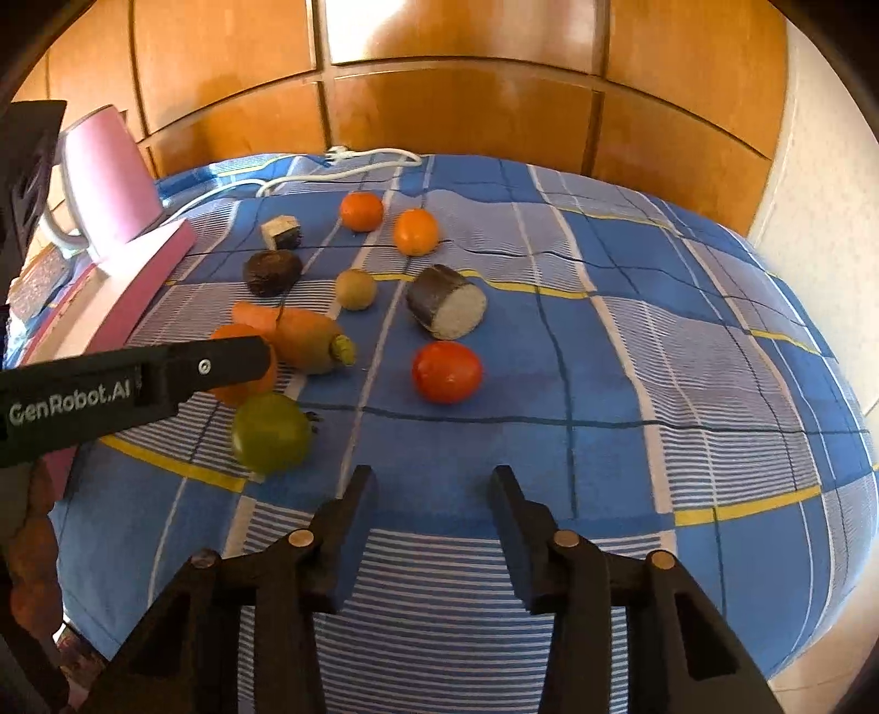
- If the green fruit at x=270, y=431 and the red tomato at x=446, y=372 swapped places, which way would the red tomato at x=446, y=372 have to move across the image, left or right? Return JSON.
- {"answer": "left"}
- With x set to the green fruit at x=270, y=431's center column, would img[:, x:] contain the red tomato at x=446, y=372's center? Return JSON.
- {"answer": "yes"}
